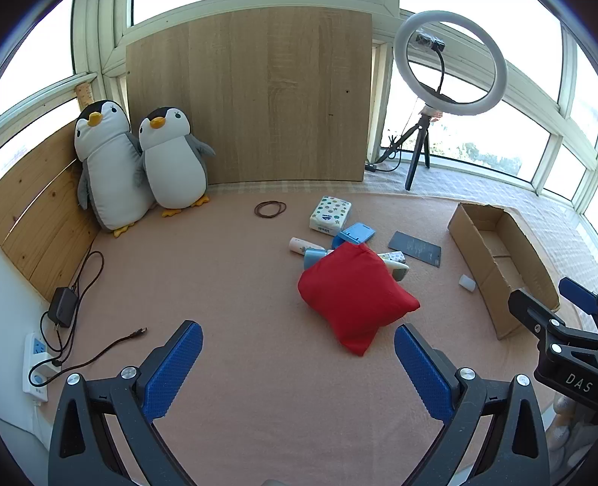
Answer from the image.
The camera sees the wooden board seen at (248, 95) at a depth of 401 mm.
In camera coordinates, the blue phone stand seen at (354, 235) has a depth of 363 mm.
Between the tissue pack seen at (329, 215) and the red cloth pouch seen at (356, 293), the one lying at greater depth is the tissue pack.
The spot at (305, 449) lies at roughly 170 mm from the camera.
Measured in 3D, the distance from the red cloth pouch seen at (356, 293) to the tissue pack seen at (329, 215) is 166 mm.
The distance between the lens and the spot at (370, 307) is 244 mm.
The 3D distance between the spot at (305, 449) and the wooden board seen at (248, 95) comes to 578 mm.
